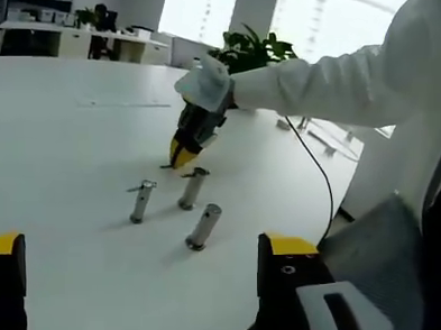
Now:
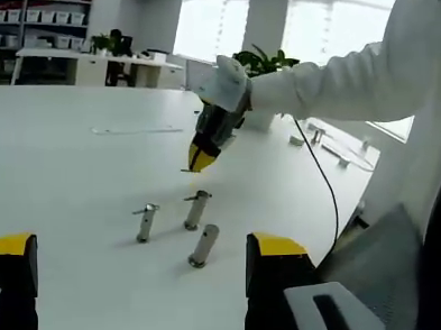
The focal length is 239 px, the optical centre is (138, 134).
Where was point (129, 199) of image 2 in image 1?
[120, 175]
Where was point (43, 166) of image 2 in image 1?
[27, 140]
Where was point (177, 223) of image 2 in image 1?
[171, 202]
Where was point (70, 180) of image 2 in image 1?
[56, 154]
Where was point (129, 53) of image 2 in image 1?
[113, 28]
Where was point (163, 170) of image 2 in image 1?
[153, 144]
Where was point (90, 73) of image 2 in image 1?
[73, 47]
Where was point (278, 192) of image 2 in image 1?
[269, 174]
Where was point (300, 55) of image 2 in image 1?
[287, 41]
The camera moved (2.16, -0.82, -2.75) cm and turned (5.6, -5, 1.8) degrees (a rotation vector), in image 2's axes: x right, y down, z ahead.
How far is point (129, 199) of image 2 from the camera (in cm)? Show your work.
In image 1: (120, 175)
Lens distortion: small
With the camera's turn undone = (120, 175) rotated by (-5.6, 5, -1.8) degrees = (142, 200)
Parallax in x = 142 − 129 = 13 px
Pixels from centre = 142 − 138 = 4 px
Depth = (focal length × move right − pixels from centre × move ahead) ÷ parallax = (239 × 2.16 − 4 × (-2.75)) ÷ 13 = (516.24 − (-11)) ÷ 13 = 527.24 ÷ 13 = 40.6 cm
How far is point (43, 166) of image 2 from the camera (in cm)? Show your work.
In image 1: (27, 140)
Lens distortion: too large to triangulate
Depth ≈ 44.3 cm
